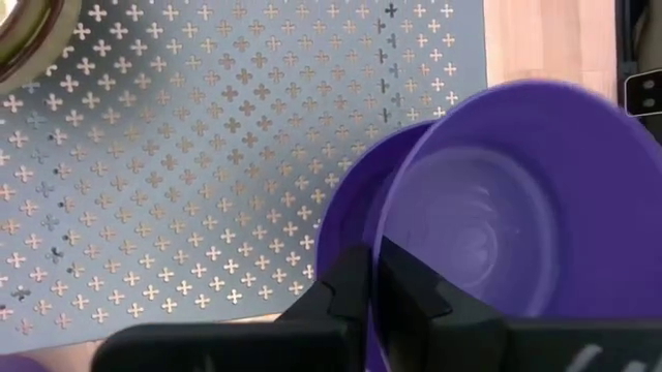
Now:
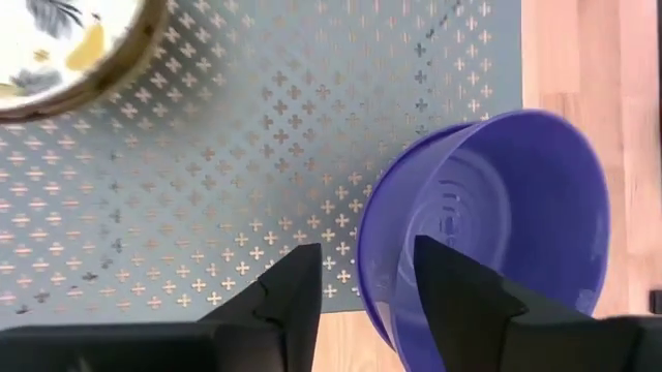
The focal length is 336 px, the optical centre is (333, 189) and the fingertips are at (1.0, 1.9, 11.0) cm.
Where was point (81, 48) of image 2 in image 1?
out of view
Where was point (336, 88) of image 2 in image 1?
[290, 70]
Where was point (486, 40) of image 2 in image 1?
[448, 14]
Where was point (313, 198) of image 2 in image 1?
[272, 191]
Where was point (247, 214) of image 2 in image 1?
[200, 212]
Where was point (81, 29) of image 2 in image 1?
out of view
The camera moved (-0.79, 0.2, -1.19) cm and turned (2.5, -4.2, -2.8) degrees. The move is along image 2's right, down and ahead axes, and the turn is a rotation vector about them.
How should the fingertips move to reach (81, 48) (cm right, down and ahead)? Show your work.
Match in image 1: out of view, so can't triangulate
Depth ≈ 14.9 cm
Right of the camera ≈ -11.4 cm
Down from the camera ≈ -6.4 cm
From the fingertips = (right, down, depth) - fingertips = (-11.4, -6.4, 14.9) - (1.0, 1.9, 11.0) = (-12.4, -8.3, 3.9) cm
Between the fingers? no
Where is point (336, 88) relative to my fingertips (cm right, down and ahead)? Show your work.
Match in image 1: (290, 70)
Lens distortion: small
Without the rotation = (290, 70) rotated by (-2.5, 4.2, 2.8) degrees = (321, 86)
Parallax in x = 321 - 336 = -15 px
Pixels from centre = 321 - 333 = -12 px
Depth = (focal length * move right - pixels from centre * move ahead) / parallax = (336 * (-0.79) - (-12) * (-1.19)) / (-15) = (-265.44 - 14.28) / (-15) = -279.72 / (-15) = 18.6 cm
Right of the camera = (x - centre x) * depth / focal length = (336 - 333) * 18.6 / 336 = 0.2 cm
Down from the camera = (y - centre y) * depth / focal length = (88 - 189) * 18.6 / 336 = -5.6 cm
From the fingertips = (right, down, depth) - fingertips = (0.2, -5.6, 18.6) - (1.0, 1.9, 11.0) = (-0.8, -7.5, 7.6) cm
Between the fingers? no
